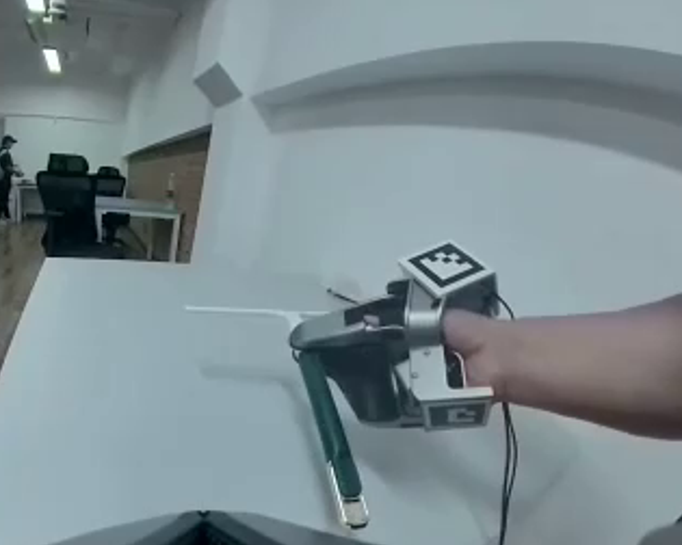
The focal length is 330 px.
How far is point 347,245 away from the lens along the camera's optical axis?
4.202 feet

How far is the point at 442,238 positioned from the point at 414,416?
0.78 m

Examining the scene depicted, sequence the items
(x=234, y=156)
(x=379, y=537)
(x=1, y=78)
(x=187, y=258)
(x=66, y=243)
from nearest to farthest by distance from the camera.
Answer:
1. (x=379, y=537)
2. (x=234, y=156)
3. (x=66, y=243)
4. (x=187, y=258)
5. (x=1, y=78)

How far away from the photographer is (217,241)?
5.526 feet

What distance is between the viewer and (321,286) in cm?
116.2

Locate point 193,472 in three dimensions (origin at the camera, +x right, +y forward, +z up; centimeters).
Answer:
(-12.4, 23.8, -18.2)

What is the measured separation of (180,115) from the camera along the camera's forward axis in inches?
109.13

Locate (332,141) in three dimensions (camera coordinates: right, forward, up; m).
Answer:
(-0.015, 1.388, 0.532)

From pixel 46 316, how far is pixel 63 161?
94.43 inches

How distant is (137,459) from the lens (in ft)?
0.73

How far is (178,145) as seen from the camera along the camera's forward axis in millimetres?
3034

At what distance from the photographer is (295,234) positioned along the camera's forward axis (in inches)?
59.74

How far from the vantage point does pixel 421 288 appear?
1.033ft

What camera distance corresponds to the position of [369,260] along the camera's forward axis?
1198 mm

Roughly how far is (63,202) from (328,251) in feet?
6.65

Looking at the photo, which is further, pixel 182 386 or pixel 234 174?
pixel 234 174

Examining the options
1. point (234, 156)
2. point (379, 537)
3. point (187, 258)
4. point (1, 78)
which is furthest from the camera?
point (1, 78)

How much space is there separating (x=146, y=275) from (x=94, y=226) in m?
2.02

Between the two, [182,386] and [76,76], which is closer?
[182,386]

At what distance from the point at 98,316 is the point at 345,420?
446mm

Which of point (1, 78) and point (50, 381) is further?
point (1, 78)

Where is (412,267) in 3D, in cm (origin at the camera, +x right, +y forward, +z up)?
(6.8, 33.5, 0.6)

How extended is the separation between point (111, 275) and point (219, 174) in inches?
47.21
